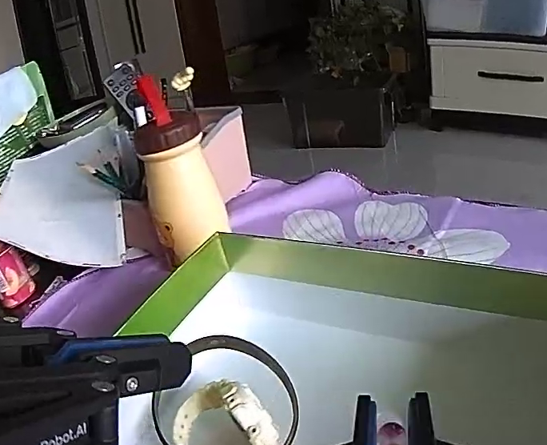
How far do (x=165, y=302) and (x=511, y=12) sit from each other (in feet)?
5.408

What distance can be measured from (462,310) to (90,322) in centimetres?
32.5

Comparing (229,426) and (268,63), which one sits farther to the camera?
(268,63)

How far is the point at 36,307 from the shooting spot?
462 millimetres

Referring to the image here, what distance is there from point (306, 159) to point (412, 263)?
1.559 m

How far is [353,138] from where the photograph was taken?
1.811 metres

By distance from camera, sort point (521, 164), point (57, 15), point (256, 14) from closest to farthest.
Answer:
point (521, 164) < point (256, 14) < point (57, 15)

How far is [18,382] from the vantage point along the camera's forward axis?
112mm

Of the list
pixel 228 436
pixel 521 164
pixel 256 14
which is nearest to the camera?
pixel 228 436

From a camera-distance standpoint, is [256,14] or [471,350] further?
[256,14]

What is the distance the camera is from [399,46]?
1818 millimetres

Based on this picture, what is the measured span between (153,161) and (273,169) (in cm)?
141.1

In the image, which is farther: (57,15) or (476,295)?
(57,15)

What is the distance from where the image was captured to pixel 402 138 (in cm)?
182.9

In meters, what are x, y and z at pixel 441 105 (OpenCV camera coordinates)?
(0.614, -0.455, 1.748)

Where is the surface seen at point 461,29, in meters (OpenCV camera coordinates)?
(0.635, -0.718, 1.590)

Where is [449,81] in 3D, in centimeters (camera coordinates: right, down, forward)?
(61.8, -53.5, 168.1)

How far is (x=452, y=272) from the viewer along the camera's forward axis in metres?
0.278

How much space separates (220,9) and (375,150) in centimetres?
173.4

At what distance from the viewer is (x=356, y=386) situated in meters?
0.300

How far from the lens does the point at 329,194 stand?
1.758ft

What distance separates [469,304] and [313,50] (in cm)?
182.9

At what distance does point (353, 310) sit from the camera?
33.4 cm
